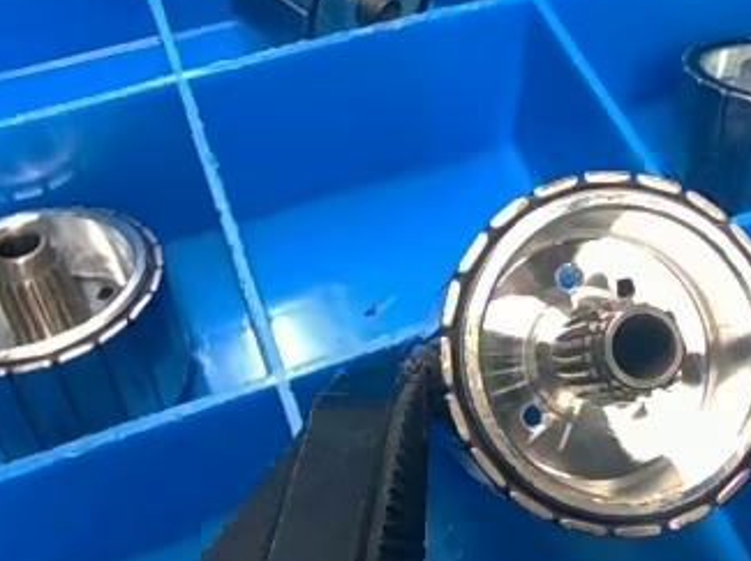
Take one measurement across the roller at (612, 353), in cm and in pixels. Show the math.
Actual size ~ 3.7 cm
Endpoints: (576, 528), (649, 176)
Apparent size = sqrt((649 - 576)**2 + (528 - 176)**2) = 359 px
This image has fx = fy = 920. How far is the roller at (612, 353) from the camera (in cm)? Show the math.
Distance = focal length * actual size / apparent size = 920 * 3.7 / 359 = 9.5 cm
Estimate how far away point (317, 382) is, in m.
0.107
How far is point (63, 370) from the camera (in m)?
0.110
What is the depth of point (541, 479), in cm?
8.9
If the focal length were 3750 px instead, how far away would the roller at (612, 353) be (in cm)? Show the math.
Distance = focal length * actual size / apparent size = 3750 * 3.7 / 359 = 38.6 cm
